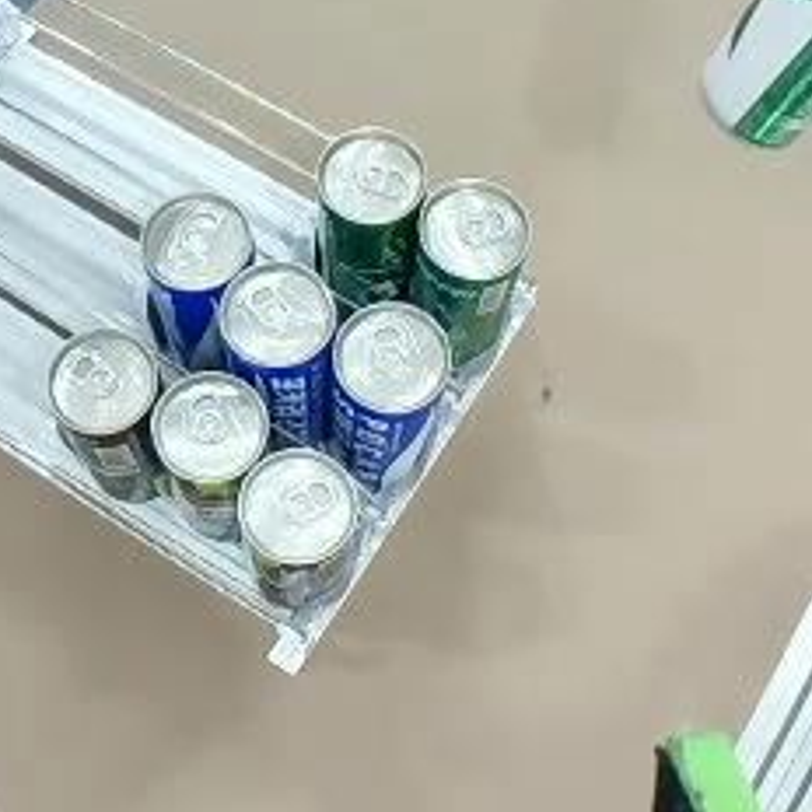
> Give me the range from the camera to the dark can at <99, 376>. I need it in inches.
About 22.1 in.
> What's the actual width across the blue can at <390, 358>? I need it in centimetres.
That'd be about 4.4 cm.
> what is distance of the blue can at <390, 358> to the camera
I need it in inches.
About 21.5 in from the camera.
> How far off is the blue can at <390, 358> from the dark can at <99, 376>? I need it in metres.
My estimate is 0.131 m.
